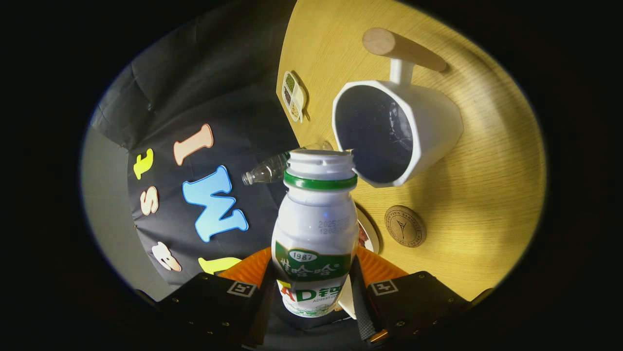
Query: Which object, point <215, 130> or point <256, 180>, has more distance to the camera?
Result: Point <215, 130>.
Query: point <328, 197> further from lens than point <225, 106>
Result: No.
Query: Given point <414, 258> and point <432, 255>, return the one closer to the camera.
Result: Point <432, 255>.
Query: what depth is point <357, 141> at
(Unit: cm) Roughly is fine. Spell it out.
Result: Thirteen centimetres.
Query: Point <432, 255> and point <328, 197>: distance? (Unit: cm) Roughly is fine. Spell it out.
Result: Twenty-six centimetres.
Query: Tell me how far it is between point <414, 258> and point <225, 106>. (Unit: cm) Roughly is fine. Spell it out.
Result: One hundred six centimetres.
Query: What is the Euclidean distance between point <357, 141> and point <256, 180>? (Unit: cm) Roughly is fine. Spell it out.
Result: Twenty-four centimetres.
